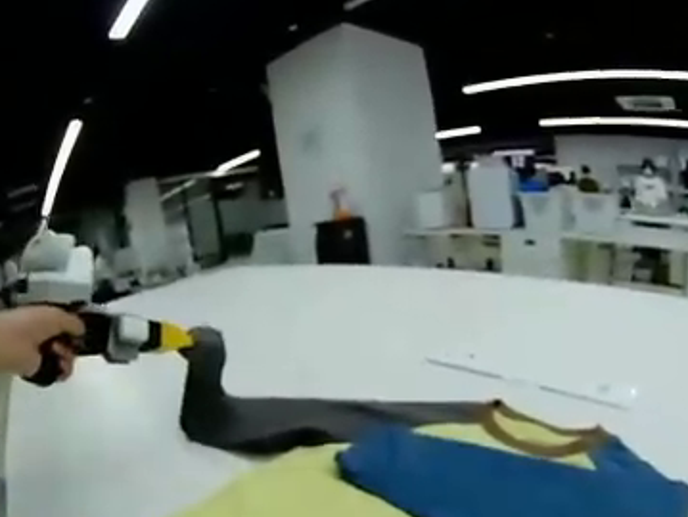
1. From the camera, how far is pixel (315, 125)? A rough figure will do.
The photo places pixel (315, 125) at a depth of 334 centimetres.
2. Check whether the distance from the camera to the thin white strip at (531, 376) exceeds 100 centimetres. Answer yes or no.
No
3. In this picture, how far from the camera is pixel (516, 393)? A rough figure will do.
The scene depth at pixel (516, 393) is 43 centimetres.
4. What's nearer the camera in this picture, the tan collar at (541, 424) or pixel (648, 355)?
For the tan collar at (541, 424) versus pixel (648, 355), closer to the camera is the tan collar at (541, 424).
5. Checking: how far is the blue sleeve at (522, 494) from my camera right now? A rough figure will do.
The estimated depth of the blue sleeve at (522, 494) from the camera is 25 centimetres.
